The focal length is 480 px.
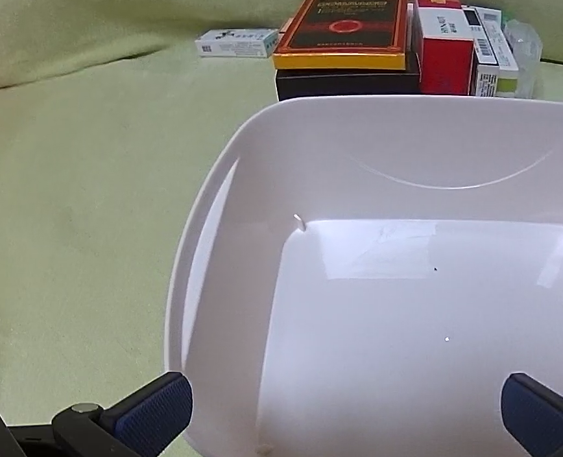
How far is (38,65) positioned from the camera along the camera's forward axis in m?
0.72

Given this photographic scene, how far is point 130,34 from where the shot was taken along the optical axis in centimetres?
68.1

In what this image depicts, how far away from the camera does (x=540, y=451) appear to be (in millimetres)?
97

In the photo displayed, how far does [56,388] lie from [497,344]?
1.113 feet

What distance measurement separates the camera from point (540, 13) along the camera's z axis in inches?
18.58

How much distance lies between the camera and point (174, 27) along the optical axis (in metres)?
0.67

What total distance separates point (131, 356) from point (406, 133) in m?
0.26

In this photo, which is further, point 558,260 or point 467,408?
point 558,260

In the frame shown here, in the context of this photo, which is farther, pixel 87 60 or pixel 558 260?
pixel 87 60

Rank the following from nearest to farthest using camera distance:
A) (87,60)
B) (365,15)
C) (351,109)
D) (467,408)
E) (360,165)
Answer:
(467,408)
(351,109)
(360,165)
(365,15)
(87,60)

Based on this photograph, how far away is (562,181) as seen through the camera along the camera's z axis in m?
0.31

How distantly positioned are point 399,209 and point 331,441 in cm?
18.0

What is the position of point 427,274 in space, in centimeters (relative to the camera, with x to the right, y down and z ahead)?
(10.5, 3.3, 34.0)

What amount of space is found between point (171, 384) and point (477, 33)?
1.396 feet

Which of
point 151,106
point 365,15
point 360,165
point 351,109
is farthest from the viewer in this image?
point 151,106

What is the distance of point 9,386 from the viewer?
0.36m

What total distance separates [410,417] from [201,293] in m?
0.15

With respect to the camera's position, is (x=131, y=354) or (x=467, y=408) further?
(x=131, y=354)

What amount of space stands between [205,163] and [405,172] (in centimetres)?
22.5

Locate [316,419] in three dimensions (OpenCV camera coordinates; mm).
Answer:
(20, 120, 291)

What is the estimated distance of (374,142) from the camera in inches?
12.72

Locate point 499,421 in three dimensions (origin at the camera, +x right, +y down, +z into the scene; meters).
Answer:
(0.133, 0.120, 0.263)

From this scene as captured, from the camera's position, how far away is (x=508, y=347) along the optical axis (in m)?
0.29
